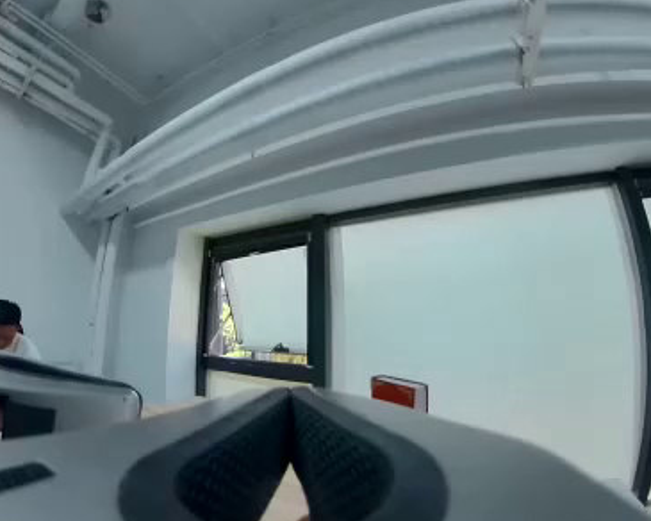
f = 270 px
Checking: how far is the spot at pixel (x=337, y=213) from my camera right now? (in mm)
1528 millimetres

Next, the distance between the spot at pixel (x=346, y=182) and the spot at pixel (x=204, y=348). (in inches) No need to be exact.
55 inches

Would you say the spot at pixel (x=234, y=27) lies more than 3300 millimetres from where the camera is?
no

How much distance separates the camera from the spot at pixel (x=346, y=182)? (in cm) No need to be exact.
123 centimetres

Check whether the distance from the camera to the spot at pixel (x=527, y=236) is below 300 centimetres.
yes

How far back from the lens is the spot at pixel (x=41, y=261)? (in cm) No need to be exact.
137 centimetres

